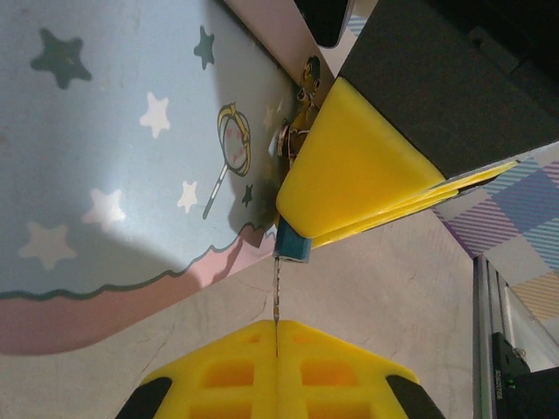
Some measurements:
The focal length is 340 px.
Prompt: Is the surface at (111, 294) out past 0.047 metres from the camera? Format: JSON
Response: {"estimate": true}

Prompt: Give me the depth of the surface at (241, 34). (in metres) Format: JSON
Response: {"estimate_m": 0.070}

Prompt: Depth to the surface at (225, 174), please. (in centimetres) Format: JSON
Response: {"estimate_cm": 8.2}

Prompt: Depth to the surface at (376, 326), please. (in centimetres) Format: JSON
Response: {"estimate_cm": 31.9}

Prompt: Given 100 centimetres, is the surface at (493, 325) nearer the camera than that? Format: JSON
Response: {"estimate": true}

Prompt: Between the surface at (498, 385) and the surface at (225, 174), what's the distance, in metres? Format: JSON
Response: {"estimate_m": 0.472}

